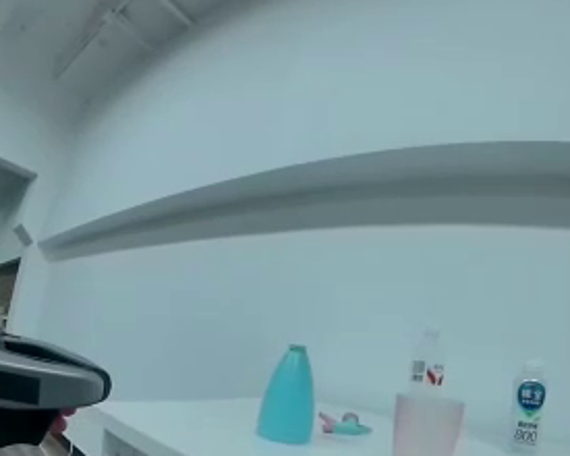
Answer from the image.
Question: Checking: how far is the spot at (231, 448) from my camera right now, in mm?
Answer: 311

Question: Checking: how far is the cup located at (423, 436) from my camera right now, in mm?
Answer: 252

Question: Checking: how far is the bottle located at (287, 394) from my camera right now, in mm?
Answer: 390

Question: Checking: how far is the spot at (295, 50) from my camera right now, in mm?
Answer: 1407

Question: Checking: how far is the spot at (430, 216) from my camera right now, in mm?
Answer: 925

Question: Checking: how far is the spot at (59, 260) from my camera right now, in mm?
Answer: 2454

